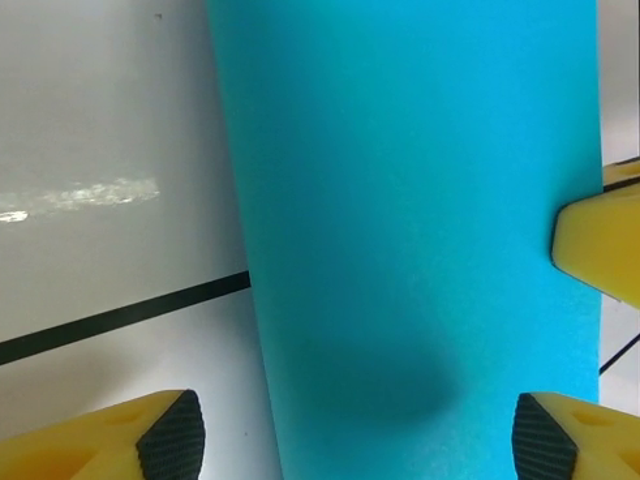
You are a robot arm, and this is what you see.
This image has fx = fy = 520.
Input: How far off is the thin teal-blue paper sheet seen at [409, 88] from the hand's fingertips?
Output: 61 mm
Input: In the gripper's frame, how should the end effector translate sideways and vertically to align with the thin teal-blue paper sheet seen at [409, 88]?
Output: right by 10 mm and up by 52 mm
